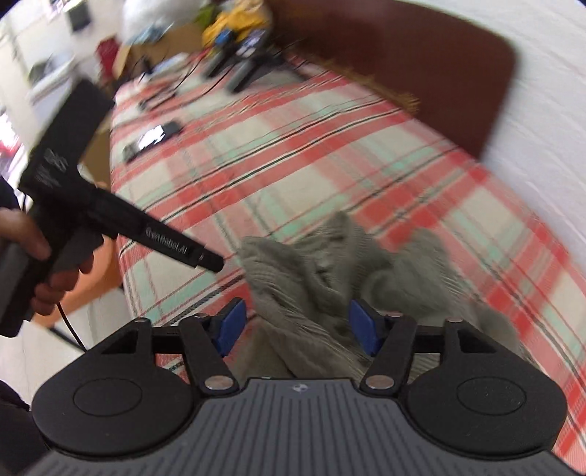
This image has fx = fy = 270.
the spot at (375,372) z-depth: 6.1 centimetres.
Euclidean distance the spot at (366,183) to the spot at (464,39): 31.1 centimetres.
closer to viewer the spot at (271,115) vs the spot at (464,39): The spot at (464,39).
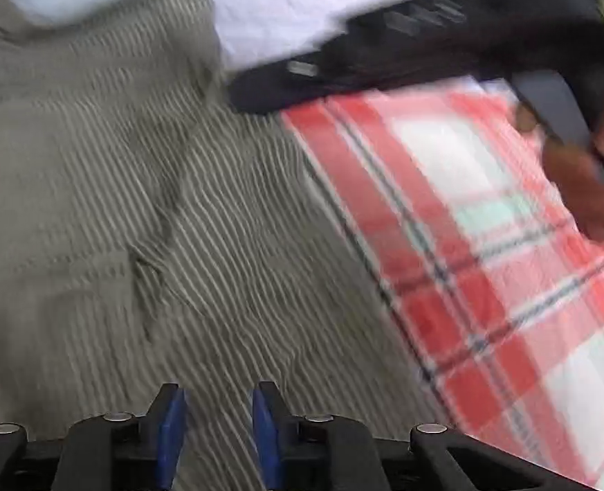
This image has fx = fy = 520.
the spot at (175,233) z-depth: 21.9 centimetres.
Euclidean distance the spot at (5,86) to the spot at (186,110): 9.4 centimetres.
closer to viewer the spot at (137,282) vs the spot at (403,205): The spot at (137,282).
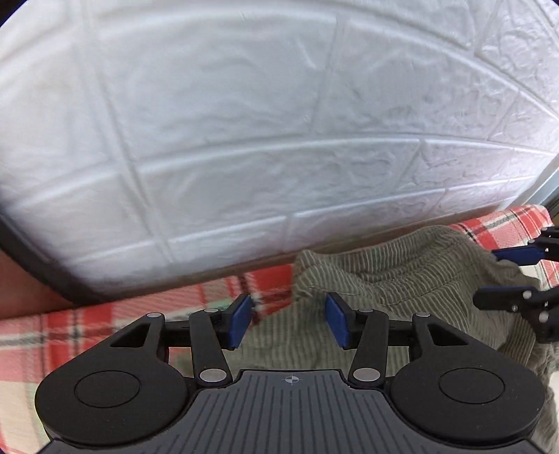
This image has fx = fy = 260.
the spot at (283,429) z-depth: 4.2 centimetres.
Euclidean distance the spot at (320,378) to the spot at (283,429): 1.9 centimetres.
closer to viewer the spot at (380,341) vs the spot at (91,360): The spot at (91,360).
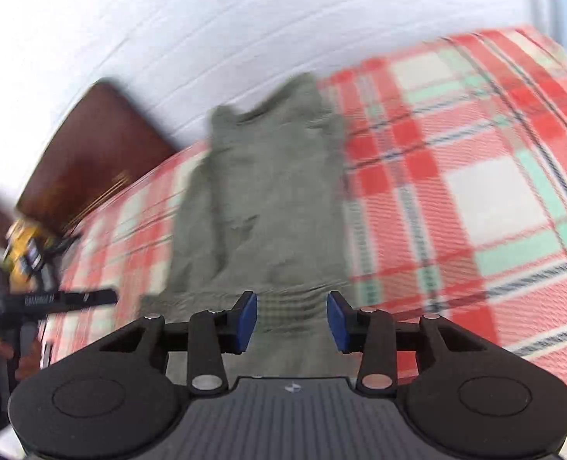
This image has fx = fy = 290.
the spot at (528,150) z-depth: 19.1 centimetres.
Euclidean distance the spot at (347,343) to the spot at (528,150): 25.6 centimetres.
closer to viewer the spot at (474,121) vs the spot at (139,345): The spot at (139,345).
